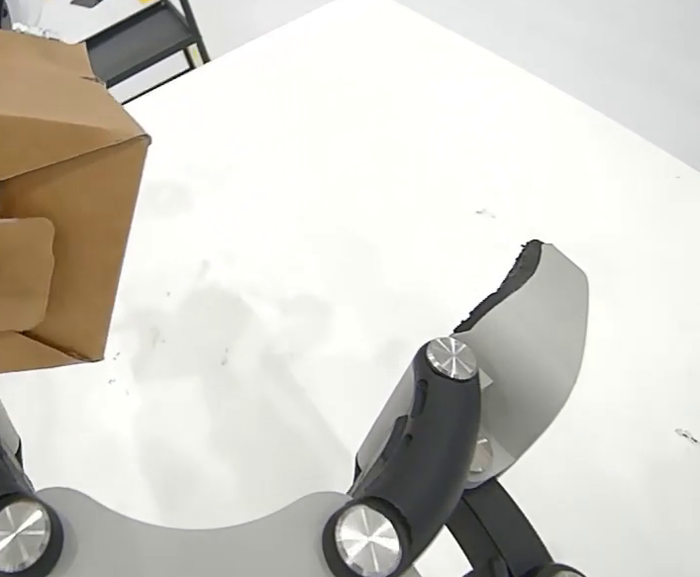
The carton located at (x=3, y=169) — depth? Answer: 102mm
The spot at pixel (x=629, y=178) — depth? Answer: 393mm
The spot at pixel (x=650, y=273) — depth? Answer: 352mm
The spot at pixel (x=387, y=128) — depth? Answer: 454mm
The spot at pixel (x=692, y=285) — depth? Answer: 345mm
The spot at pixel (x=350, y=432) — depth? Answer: 317mm
